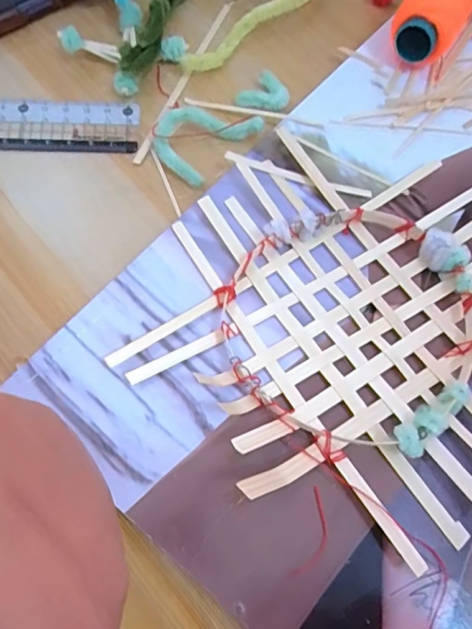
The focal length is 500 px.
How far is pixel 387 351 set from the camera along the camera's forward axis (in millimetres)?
203

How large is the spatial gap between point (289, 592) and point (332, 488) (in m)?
0.041

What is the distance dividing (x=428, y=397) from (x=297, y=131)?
13.7 centimetres

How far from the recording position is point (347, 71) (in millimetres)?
261

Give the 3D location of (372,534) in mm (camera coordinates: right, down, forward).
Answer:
(51, 83, 178)

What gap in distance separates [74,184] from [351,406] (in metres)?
0.161

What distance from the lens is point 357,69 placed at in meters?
0.261

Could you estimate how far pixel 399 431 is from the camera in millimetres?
181

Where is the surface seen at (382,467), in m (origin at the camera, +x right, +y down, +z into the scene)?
(0.057, 0.059, 0.186)

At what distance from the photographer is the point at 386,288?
214 millimetres

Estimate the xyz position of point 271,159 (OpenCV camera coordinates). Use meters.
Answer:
(0.017, -0.071, 0.238)

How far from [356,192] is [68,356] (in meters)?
0.145

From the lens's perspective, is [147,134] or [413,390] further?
[147,134]

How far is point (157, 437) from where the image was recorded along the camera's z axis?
18.8 centimetres

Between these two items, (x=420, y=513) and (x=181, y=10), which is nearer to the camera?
(x=420, y=513)

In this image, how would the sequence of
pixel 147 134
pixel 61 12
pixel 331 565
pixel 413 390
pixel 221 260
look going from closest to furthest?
pixel 331 565, pixel 413 390, pixel 221 260, pixel 147 134, pixel 61 12

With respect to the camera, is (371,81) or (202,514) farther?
(371,81)

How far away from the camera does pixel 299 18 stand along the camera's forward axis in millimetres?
281

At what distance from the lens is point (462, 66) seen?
263 millimetres

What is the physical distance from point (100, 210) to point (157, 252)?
4.1 cm

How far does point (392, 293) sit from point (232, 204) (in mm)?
81

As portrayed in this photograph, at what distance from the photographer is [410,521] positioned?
17.9cm

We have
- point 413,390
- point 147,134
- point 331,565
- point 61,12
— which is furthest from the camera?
point 61,12
